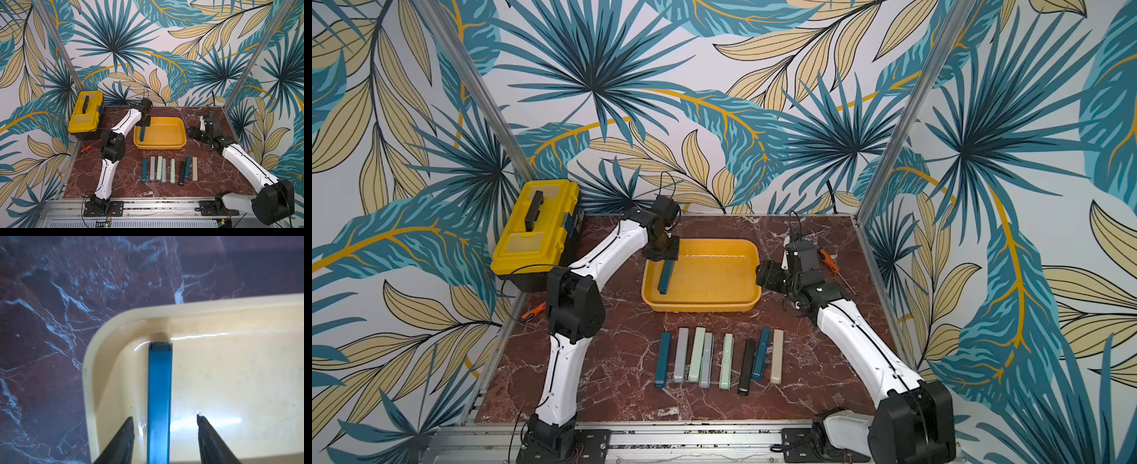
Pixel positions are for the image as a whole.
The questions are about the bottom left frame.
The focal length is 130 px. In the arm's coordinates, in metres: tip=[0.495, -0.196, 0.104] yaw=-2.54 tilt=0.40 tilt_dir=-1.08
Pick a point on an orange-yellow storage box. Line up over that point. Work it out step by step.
Orange-yellow storage box: pixel (90, 358)
Spot straight below the gripper: (163, 395)
Offset right in the image ≈ -0.058 m
Offset up in the image ≈ 0.043 m
Image right, in the arm's axes = (cos(yaw), sin(yaw)) = (cos(-2.54), sin(-2.54)) = (-0.824, -0.566)
Image up, in the arm's axes = (-sin(yaw), cos(yaw)) = (0.566, -0.824)
Move = offset right · image right + offset up · image up = -0.058 · (-0.824, -0.566) + 0.043 · (0.566, -0.824) = (0.072, -0.003) m
Target = tip + move = (0.495, -0.196) + (0.072, -0.003) = (0.567, -0.199) m
Length of the move = √(0.072² + (-0.003)²) = 0.072 m
Already lined up (within 0.02 m)? 0.072 ≥ 0.02, so no
